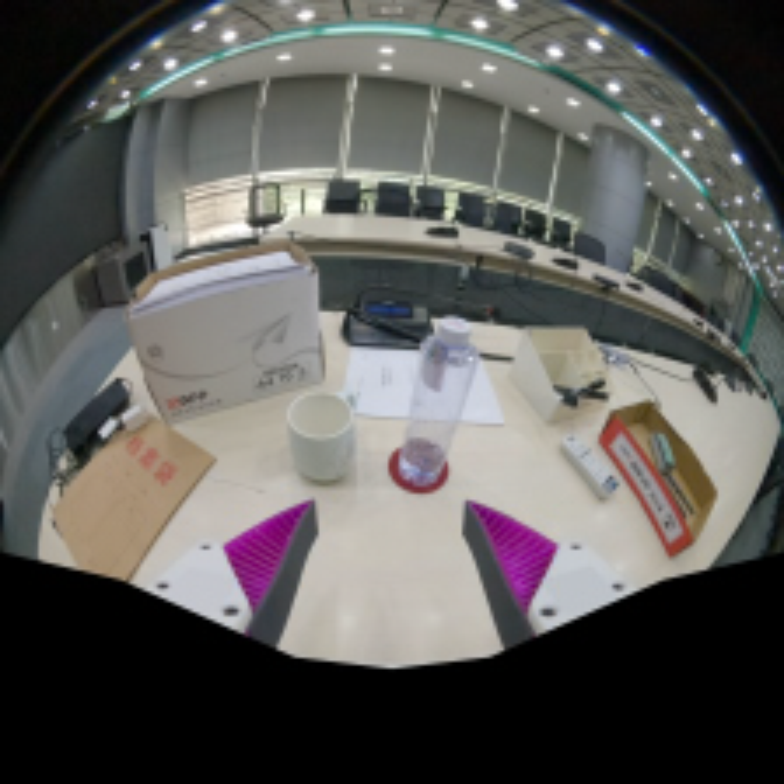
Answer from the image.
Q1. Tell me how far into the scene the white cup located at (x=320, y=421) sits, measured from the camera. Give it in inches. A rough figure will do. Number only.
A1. 17

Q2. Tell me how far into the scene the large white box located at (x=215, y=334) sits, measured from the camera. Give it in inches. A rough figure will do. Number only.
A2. 16

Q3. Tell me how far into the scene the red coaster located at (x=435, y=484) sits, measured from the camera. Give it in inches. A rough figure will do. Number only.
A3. 17

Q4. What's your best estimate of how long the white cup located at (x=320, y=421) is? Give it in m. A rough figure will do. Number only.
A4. 0.12

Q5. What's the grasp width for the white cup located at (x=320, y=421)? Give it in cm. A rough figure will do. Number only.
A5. 8

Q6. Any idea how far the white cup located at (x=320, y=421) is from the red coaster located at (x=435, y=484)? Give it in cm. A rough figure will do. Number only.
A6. 19

